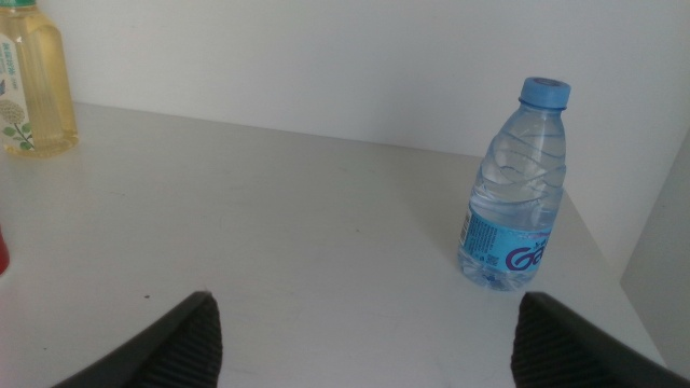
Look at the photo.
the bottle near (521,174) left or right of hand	Right.
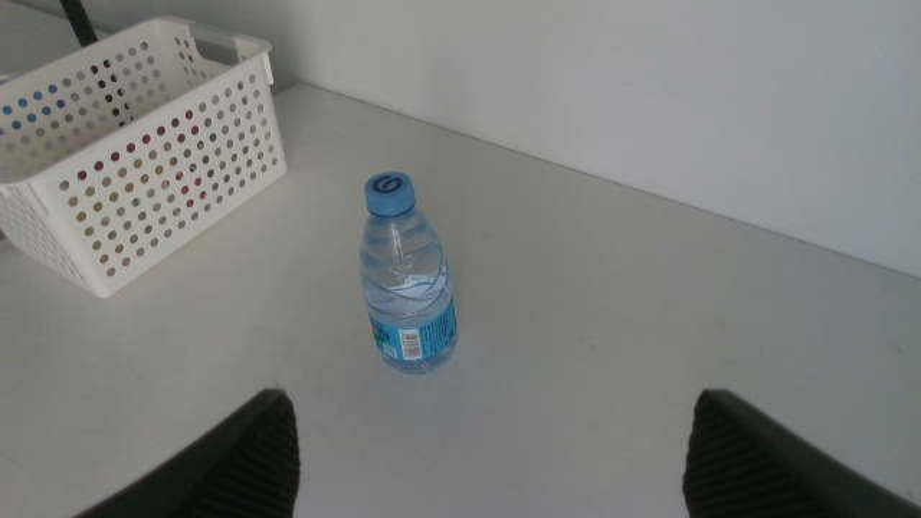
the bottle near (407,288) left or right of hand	Left.
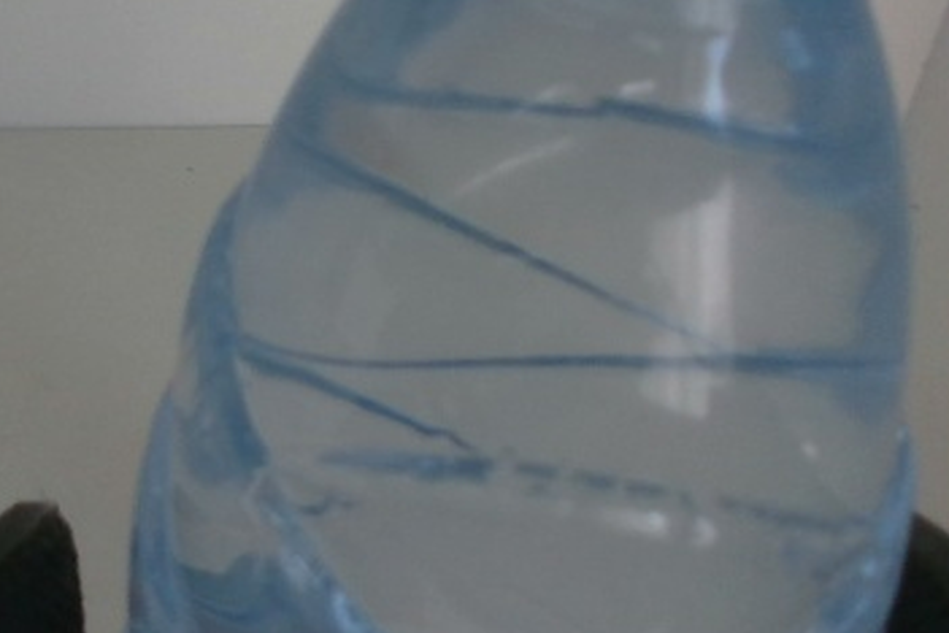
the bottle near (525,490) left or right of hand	Right.
